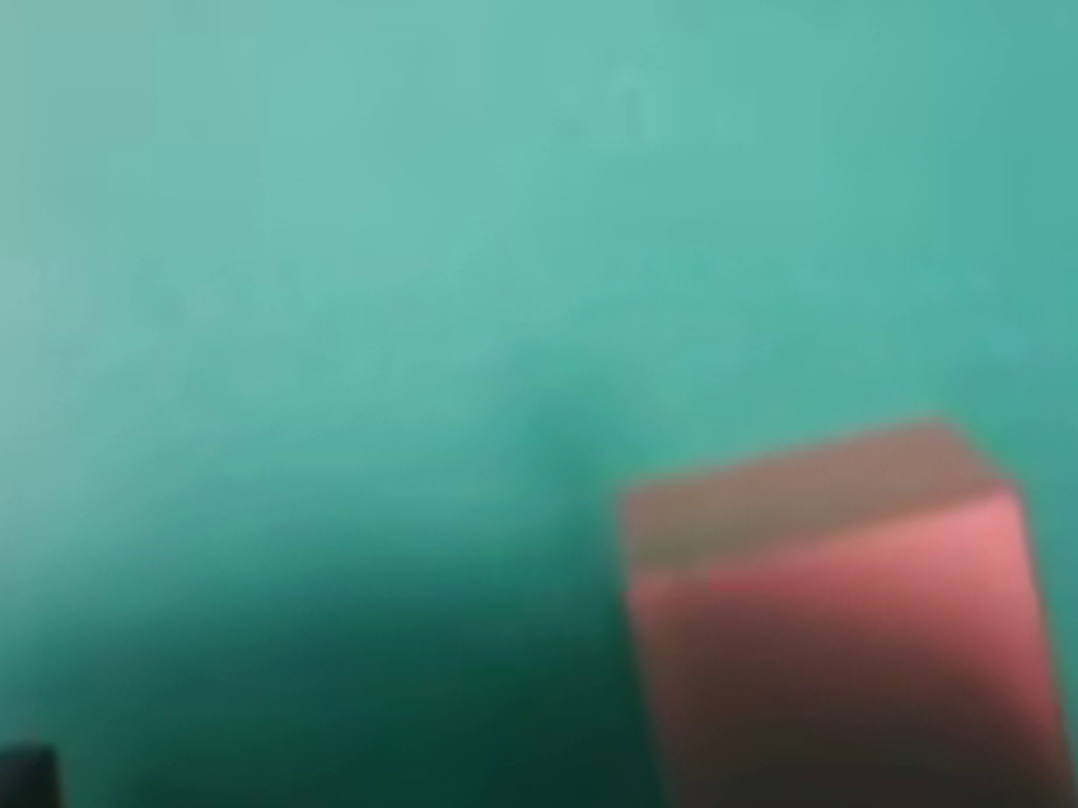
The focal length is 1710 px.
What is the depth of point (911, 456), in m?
0.140
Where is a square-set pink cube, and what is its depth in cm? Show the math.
Location: (838, 613)
Endpoints: (655, 735), (1048, 649)
Apparent span = sqrt((1048 - 655)**2 + (735 - 649)**2) = 402 px
Actual span ~ 3.0 cm
Depth = focal length * actual span / apparent span = 1710 * 3.0 / 402 = 12.8 cm
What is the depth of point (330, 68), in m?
0.142
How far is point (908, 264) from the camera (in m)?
0.148
